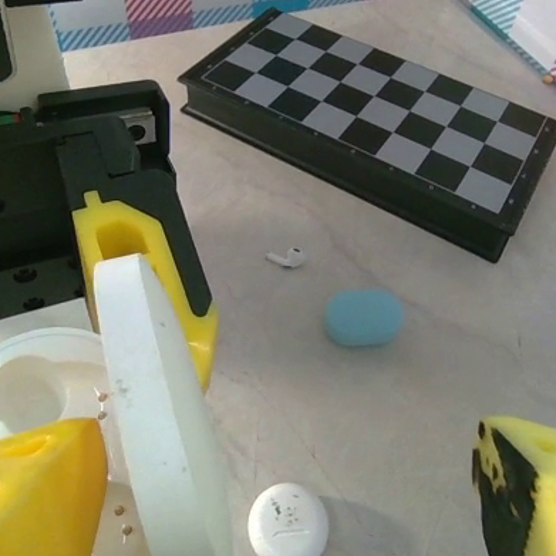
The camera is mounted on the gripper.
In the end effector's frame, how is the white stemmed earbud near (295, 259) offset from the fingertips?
9 millimetres right; 156 millimetres down; 351 millimetres forward
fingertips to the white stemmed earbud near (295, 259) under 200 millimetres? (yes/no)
no
